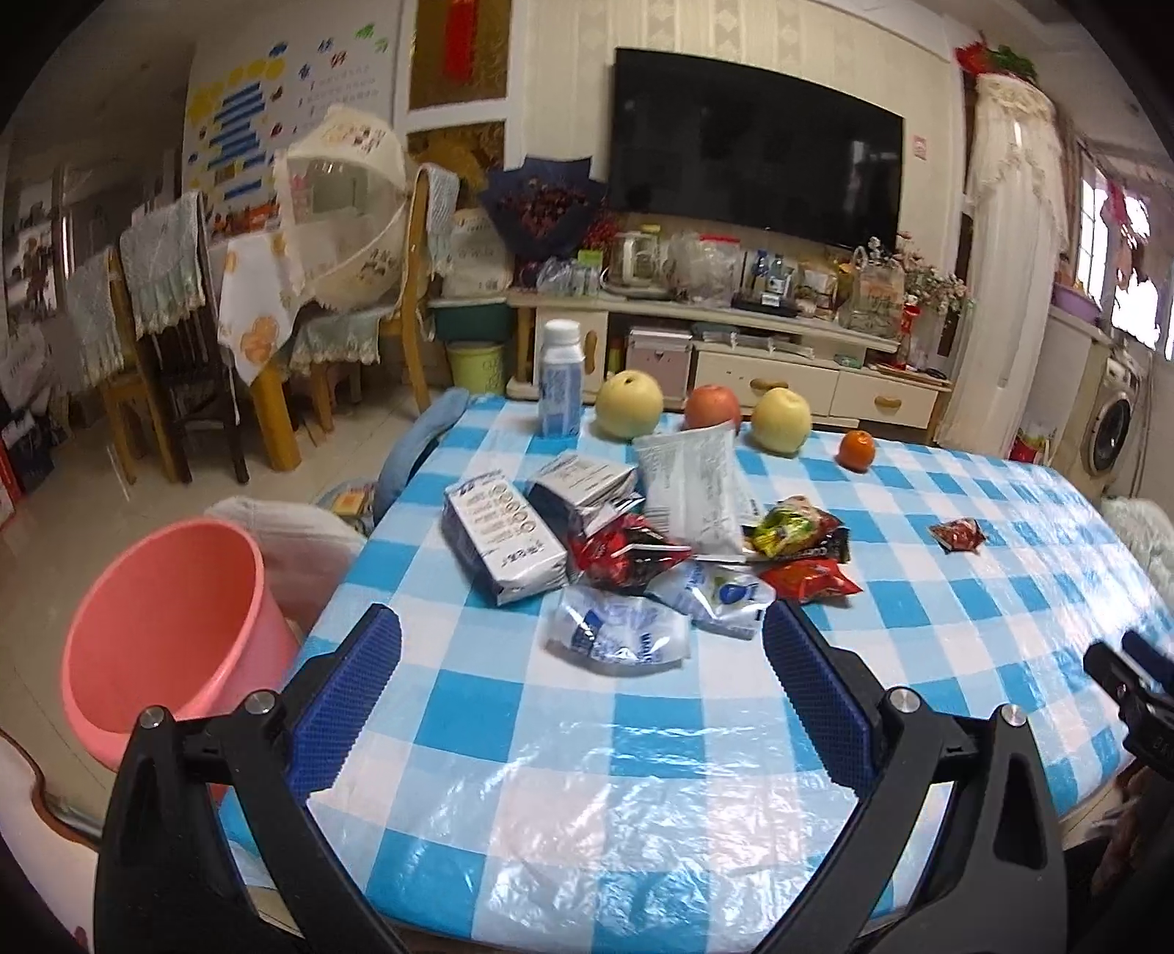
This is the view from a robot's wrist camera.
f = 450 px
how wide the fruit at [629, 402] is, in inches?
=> 3.1 in
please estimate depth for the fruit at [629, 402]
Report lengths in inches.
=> 20.1 in
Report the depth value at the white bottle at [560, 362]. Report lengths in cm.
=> 48.6 cm
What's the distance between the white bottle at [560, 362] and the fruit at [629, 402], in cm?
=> 9.2 cm
